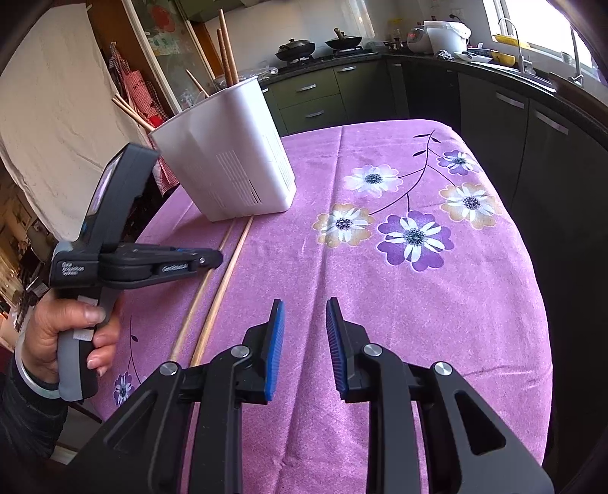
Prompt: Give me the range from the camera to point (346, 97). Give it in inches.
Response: Roughly 57.1 in.

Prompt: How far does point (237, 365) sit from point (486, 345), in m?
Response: ~0.161 m

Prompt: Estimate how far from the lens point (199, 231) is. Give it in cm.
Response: Looks like 32.1 cm.

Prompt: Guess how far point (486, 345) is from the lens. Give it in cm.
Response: Close to 11.6 cm.

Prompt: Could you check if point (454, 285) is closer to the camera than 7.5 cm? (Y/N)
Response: N

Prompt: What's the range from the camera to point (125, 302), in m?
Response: I'd say 0.273 m.

